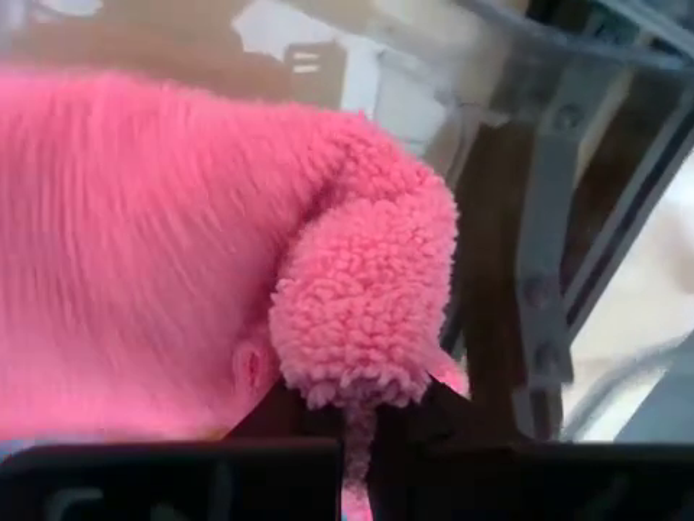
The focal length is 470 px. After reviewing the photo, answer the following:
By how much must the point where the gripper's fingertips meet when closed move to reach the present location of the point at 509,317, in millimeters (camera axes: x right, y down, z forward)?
(48, -1, 38)

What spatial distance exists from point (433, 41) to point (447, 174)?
44 mm

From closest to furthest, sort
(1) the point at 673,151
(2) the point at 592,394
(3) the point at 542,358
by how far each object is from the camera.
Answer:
(3) the point at 542,358 < (1) the point at 673,151 < (2) the point at 592,394

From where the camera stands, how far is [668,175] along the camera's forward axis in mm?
187

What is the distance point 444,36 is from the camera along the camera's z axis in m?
0.143

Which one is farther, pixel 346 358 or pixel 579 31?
pixel 579 31

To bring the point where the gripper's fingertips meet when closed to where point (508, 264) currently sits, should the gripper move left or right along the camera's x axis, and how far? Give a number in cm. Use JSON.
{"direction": "right", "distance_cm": 4.8}

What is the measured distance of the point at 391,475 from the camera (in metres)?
0.072

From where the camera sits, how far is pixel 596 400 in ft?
0.923

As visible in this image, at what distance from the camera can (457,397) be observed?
7.2 centimetres

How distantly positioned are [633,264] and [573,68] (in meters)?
0.112

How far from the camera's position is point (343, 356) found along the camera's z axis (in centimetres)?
7.5

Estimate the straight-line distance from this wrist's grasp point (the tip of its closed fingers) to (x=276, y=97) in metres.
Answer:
0.075

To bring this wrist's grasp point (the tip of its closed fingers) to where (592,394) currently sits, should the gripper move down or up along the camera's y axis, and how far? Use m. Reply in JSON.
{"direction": "down", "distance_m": 0.057}

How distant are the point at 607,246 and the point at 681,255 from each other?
68 millimetres

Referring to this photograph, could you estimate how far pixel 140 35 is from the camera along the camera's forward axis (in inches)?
4.61

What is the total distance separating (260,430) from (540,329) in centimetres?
10.9

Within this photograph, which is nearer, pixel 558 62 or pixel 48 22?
pixel 48 22

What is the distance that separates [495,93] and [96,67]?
0.121 metres

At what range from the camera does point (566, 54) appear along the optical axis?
154 mm

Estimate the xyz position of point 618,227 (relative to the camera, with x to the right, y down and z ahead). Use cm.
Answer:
(10.5, -1.3, 19.1)

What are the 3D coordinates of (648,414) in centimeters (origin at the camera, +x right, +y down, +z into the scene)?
(18.9, 9.7, 30.8)

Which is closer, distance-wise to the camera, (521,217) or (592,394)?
(521,217)

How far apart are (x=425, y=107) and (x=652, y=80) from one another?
83 millimetres

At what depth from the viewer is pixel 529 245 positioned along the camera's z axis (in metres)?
0.150

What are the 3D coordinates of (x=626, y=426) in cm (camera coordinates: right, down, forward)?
(17.6, 10.5, 30.9)

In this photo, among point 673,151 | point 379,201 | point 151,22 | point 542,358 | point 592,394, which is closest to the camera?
point 379,201
